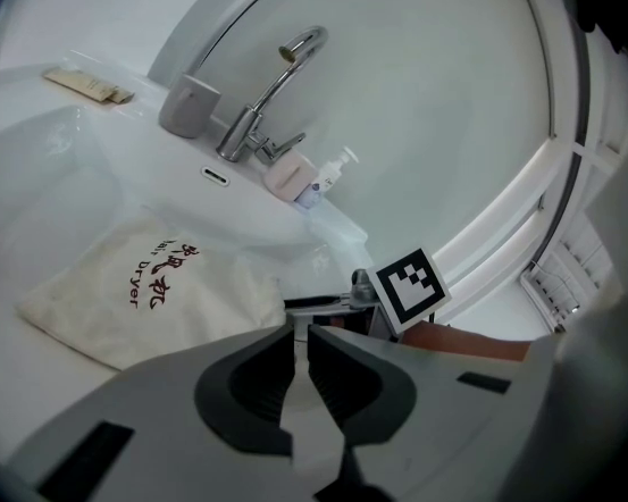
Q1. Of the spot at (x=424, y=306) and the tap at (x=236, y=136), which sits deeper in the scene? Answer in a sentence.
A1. When the spot at (x=424, y=306) and the tap at (x=236, y=136) are compared by camera distance, the farther is the tap at (x=236, y=136).

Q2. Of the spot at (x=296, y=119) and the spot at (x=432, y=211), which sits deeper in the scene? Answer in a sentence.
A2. When the spot at (x=296, y=119) and the spot at (x=432, y=211) are compared by camera distance, the farther is the spot at (x=432, y=211).

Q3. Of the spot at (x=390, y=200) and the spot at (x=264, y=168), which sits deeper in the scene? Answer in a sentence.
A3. When the spot at (x=390, y=200) and the spot at (x=264, y=168) are compared by camera distance, the farther is the spot at (x=390, y=200).

